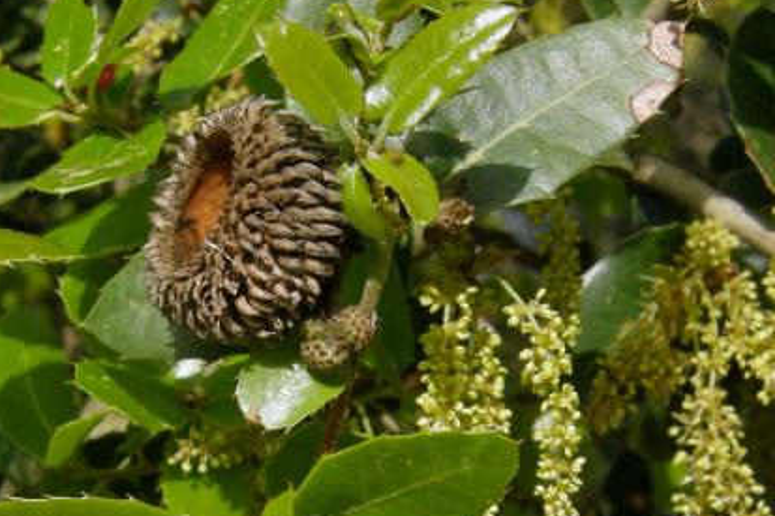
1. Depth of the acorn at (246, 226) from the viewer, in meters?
~0.213 m
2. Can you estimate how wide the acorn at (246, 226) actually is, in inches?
~0.9 in
